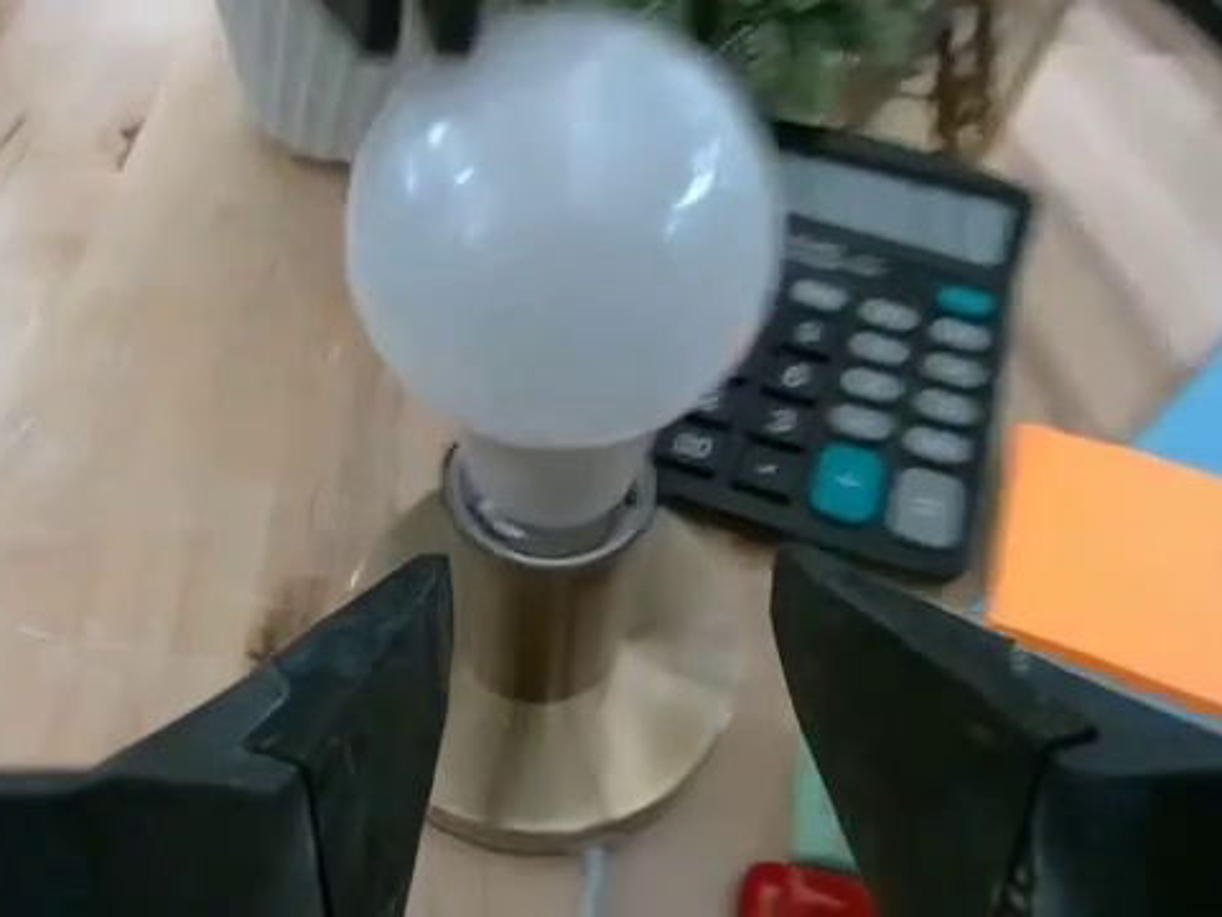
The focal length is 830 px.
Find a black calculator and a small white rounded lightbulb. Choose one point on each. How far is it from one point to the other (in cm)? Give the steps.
Black calculator: pixel (831, 447), depth ≈ 23.3 cm
Small white rounded lightbulb: pixel (566, 215), depth ≈ 9.1 cm
Difference across the image ≈ 8.3 cm
Depth difference = 23.3 - 9.1 = 14.2 cm
Distance = √(difference across the image² + depth difference²) = √(8.3² + 14.2²) = 16.4 cm
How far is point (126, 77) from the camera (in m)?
0.379
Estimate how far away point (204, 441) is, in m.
0.249
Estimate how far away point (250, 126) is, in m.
0.357
